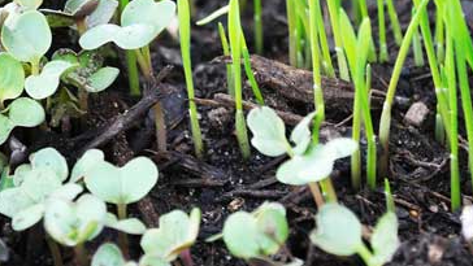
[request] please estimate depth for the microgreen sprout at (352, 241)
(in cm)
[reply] 30.9 centimeters.
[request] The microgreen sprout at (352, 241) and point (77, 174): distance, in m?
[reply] 0.054 meters.
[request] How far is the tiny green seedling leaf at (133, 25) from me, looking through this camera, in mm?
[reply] 347 millimeters.
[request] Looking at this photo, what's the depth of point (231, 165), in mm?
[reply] 361 millimeters.
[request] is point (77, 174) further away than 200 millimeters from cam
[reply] Yep.
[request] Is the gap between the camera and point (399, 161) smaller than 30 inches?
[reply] Yep.
